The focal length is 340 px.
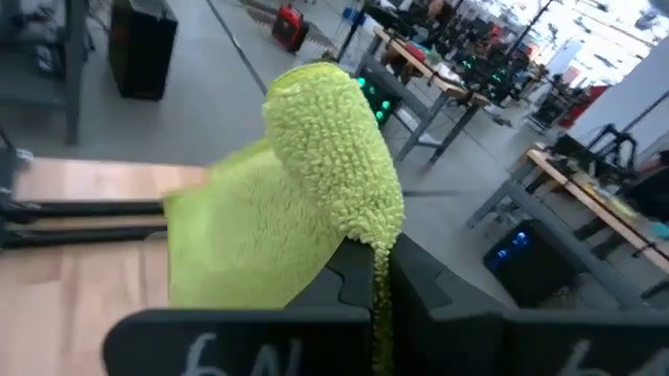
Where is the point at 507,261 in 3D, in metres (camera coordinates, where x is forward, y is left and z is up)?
(2.568, -1.333, -0.580)

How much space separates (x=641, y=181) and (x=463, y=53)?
71.39 inches

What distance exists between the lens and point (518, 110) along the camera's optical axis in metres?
5.151

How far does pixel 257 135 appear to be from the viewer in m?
2.530

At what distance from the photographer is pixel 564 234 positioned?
2.408 meters

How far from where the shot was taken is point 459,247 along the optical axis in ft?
8.823

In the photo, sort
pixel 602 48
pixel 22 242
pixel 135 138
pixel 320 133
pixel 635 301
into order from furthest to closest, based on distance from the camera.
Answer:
pixel 602 48
pixel 635 301
pixel 135 138
pixel 22 242
pixel 320 133

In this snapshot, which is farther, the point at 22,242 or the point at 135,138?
the point at 135,138

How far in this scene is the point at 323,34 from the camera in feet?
15.363

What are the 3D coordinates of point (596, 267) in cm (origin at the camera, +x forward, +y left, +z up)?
(229.2, -180.4, -56.4)

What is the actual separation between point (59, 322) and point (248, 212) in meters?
0.458

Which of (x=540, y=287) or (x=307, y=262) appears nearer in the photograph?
(x=307, y=262)

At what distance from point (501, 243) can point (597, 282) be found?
2.304ft

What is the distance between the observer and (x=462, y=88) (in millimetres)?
3091

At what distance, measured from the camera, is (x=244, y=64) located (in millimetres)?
3374

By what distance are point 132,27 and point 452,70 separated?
2.694 metres

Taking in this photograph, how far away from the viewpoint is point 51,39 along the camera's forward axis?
1.588 meters

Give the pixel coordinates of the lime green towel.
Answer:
[378, 256]
